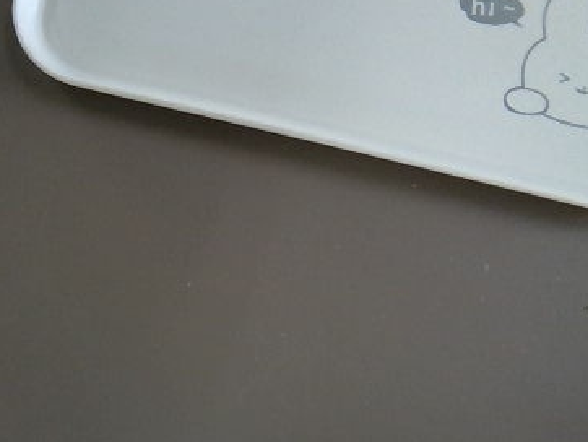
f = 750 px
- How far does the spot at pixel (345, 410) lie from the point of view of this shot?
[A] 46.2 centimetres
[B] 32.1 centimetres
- B
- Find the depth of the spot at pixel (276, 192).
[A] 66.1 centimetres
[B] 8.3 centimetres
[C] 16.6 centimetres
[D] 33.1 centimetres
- D
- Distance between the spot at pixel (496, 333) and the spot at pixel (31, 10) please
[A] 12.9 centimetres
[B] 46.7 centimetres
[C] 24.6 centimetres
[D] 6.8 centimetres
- C
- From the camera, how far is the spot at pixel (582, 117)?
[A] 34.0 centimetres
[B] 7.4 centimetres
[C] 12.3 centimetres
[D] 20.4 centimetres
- A
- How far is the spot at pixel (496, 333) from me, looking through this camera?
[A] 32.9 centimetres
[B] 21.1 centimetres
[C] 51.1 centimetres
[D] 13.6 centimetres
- A
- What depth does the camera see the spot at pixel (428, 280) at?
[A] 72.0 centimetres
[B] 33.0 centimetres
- B
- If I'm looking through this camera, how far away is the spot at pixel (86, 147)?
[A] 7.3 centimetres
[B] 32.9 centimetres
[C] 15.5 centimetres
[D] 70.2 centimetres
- B
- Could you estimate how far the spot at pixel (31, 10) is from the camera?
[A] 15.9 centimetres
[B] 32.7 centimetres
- B
